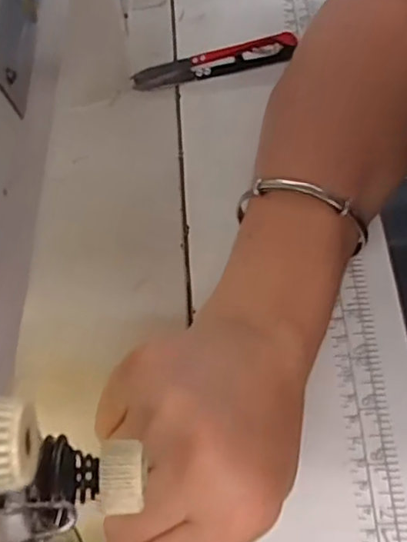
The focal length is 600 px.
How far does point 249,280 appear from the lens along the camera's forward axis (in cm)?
27.3

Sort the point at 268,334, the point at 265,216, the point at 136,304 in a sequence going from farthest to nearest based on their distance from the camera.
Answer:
the point at 136,304, the point at 265,216, the point at 268,334

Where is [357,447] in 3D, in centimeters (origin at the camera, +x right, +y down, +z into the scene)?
(7.4, 8.5, 30.0)

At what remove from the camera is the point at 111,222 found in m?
0.347

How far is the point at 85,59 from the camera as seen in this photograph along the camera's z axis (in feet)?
1.180

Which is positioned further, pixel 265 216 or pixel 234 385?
pixel 265 216

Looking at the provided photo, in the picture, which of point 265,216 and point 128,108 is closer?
point 265,216

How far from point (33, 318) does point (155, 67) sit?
7.15 inches

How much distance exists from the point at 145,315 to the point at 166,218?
6.0cm

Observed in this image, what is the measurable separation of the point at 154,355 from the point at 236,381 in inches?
1.30

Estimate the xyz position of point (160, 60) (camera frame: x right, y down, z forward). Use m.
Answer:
(-0.029, -0.141, 0.389)

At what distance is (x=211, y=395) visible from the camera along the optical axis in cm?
22.3

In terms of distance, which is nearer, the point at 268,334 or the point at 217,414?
the point at 217,414

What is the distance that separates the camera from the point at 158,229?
1.133 feet

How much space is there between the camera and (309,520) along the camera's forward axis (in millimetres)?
289

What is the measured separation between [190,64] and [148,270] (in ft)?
0.465

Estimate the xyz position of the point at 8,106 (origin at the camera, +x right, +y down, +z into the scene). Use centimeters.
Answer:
(-5.2, -4.3, 15.3)

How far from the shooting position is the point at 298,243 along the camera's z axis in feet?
0.913

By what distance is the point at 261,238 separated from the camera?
0.918 feet

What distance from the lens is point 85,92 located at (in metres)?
0.369

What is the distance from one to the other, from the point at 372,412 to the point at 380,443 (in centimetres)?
1.4

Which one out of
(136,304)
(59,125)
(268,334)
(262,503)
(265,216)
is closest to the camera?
(262,503)

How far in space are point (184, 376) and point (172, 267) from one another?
0.397ft
